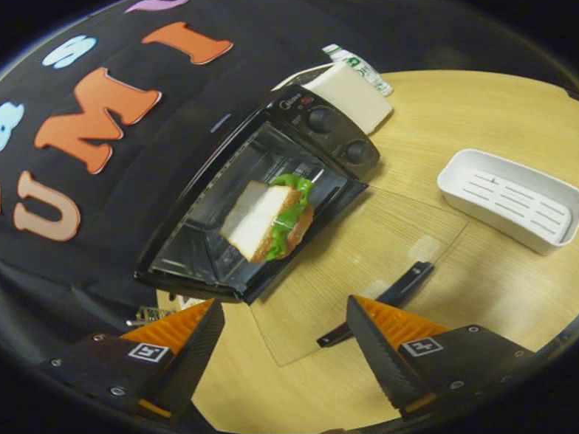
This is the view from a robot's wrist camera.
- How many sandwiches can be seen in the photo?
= One sandwich
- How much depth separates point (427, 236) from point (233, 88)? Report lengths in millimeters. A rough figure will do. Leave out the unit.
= 407
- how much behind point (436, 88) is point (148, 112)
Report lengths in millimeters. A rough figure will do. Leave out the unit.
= 282
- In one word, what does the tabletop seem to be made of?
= Wood
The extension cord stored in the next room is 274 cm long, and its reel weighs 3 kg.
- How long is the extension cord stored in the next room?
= The extension cord is 274 cm long.
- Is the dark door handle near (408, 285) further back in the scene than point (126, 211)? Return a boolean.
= false
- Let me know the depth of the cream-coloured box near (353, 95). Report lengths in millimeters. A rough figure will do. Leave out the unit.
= 329
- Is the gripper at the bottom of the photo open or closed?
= It is open
